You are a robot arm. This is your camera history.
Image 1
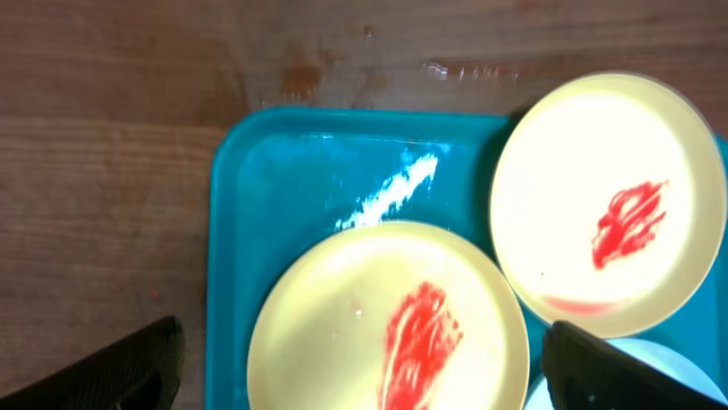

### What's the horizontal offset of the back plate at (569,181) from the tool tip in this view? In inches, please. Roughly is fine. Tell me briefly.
6 inches right, approximately.

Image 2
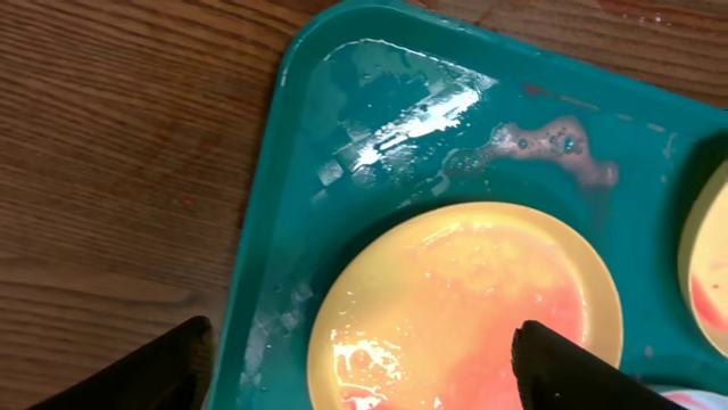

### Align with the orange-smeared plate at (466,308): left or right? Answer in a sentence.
Pretty sure it's right.

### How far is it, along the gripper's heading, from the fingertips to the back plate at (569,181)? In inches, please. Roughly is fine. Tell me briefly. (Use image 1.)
7 inches or so.

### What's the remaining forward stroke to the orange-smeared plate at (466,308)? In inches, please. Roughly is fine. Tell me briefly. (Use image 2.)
About 4 inches.

